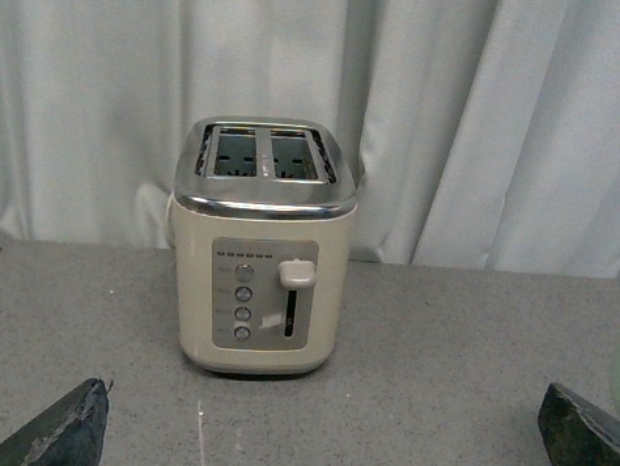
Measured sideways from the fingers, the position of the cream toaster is 0.015 m left.
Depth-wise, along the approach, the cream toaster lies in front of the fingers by 0.302 m.
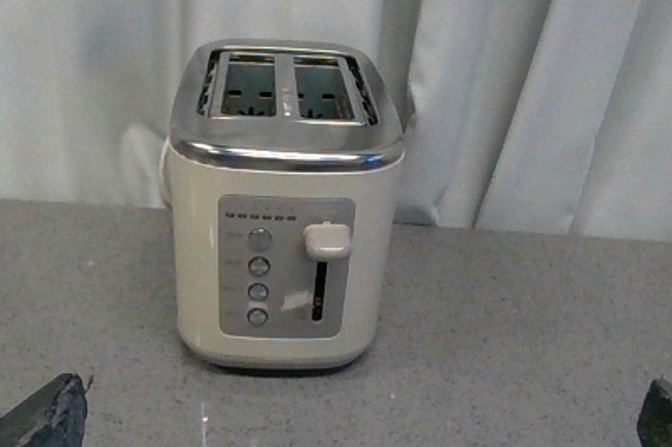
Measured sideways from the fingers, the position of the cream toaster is 0.017 m left.
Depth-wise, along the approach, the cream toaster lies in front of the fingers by 0.298 m.
